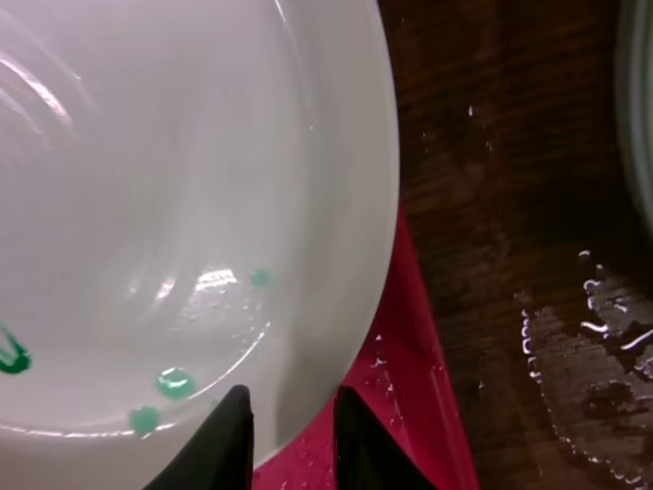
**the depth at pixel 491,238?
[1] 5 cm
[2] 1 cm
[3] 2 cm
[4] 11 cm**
4

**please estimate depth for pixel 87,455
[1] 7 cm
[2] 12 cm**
2

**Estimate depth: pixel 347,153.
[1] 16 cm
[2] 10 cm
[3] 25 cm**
2

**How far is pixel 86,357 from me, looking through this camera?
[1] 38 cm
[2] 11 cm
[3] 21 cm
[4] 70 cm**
2

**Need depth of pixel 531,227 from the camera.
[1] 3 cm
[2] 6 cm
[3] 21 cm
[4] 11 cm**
4

